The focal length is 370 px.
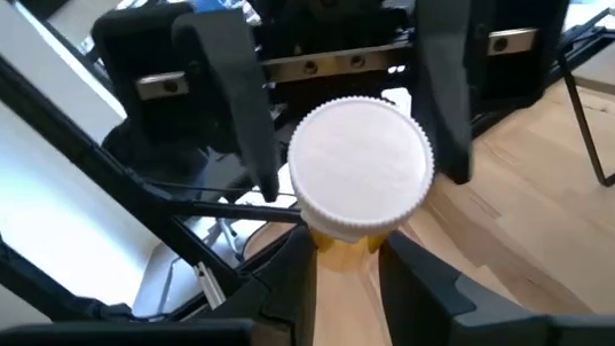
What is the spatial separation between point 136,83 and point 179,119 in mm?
23

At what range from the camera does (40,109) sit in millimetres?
502

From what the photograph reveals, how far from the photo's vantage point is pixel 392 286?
8.6 cm

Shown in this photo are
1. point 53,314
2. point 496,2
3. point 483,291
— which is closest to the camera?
point 483,291

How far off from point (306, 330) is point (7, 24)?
384.5cm

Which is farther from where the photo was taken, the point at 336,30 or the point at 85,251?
the point at 85,251

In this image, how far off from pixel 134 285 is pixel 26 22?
2.30 m

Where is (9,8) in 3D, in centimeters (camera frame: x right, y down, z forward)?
(-230.8, -127.3, 290.7)

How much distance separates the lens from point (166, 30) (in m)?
0.16

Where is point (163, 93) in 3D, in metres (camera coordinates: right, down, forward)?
(-0.063, -0.035, 0.164)

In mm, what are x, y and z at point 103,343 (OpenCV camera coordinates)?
(-19, 16, 34)

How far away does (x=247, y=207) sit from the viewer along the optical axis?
607 millimetres

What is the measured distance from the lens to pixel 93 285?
288.6 centimetres

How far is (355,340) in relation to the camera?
447mm

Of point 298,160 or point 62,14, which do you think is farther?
point 62,14

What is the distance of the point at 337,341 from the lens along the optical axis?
1.517 ft

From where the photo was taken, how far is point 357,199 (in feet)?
0.21

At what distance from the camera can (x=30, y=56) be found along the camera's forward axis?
9.776ft

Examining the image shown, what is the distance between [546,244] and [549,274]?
3.8cm

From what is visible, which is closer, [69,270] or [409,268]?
[409,268]

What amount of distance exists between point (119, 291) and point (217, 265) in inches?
114.09

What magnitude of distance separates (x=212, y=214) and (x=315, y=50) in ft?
1.58

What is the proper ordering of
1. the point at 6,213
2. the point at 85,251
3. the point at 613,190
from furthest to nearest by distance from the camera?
the point at 85,251
the point at 6,213
the point at 613,190
